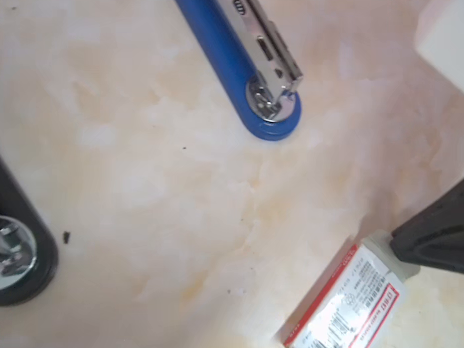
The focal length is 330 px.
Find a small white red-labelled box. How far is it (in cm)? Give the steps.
Pixel: (332, 339)
Edges: (323, 287), (382, 328)
Size in the image = √((382 − 323)² + (328 − 287)²) = 72 px
Actual size ≈ 4.2 cm
Distance from the camera = focal length × actual size ÷ size in the image = 330 × 4.2 ÷ 72 = 19.2 cm
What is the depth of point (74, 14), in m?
0.17
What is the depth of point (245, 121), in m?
0.19
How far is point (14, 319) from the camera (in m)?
0.14
